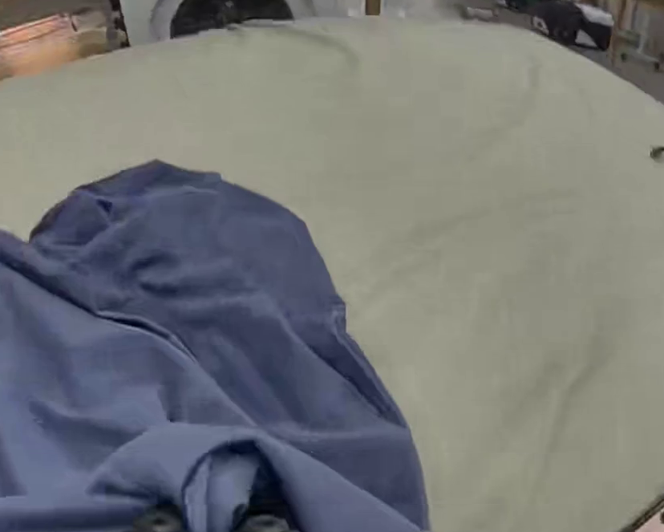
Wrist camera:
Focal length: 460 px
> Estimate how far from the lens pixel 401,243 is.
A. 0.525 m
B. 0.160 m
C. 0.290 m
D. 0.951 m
C
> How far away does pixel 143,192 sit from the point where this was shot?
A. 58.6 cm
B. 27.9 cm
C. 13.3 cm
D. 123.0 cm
B
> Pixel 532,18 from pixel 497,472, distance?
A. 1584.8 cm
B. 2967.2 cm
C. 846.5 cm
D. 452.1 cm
D
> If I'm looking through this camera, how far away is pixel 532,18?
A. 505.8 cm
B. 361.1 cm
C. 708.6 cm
B
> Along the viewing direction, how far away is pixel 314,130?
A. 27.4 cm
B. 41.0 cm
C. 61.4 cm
B
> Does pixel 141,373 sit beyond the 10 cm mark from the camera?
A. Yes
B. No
A
